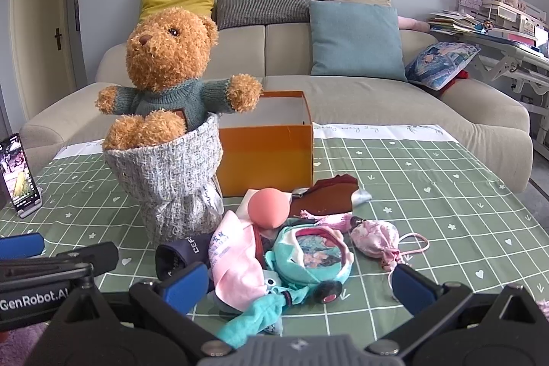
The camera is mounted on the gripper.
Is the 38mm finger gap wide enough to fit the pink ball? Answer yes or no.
No

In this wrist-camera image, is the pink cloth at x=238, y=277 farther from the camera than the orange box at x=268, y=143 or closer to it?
closer

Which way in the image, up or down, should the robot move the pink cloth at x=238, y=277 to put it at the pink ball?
up

